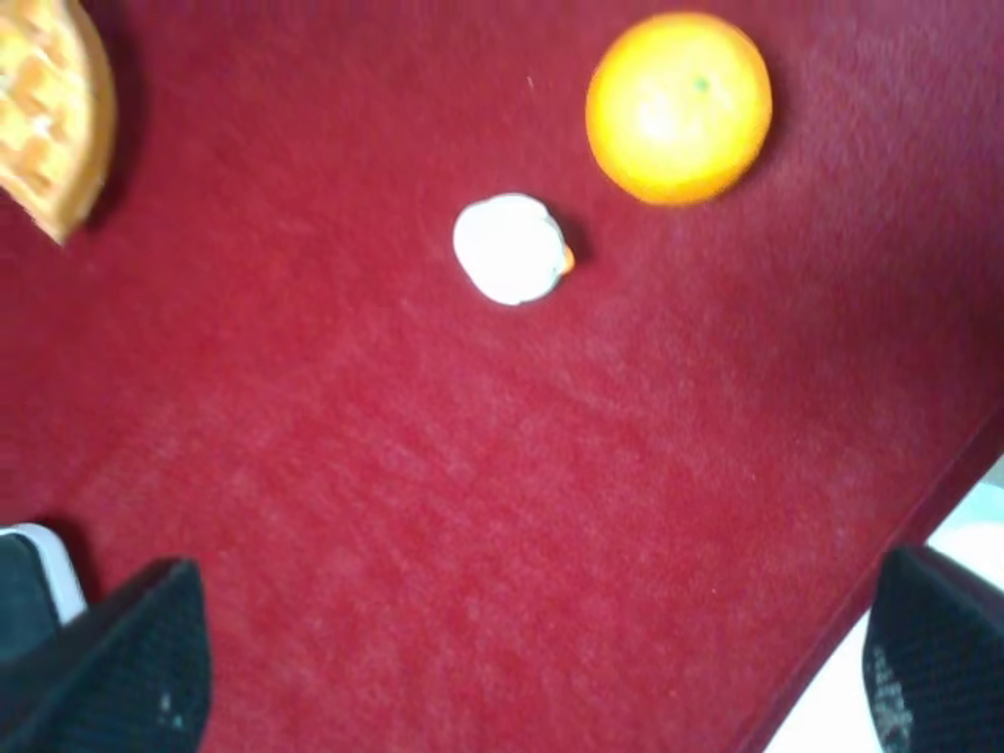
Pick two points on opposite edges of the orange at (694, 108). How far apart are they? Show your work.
Actual size ~ 7.3 cm
Endpoints: (587, 108), (771, 108)
Apparent size = 771 - 587 = 184 px
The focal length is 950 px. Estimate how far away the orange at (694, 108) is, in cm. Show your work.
Depth = focal length * actual size / apparent size = 950 * 7.3 / 184 = 37.7 cm
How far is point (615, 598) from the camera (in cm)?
43.7
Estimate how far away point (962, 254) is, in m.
0.446
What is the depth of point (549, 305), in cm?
43.6
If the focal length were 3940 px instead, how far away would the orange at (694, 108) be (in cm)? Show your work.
Depth = focal length * actual size / apparent size = 3940 * 7.3 / 184 = 156.3 cm
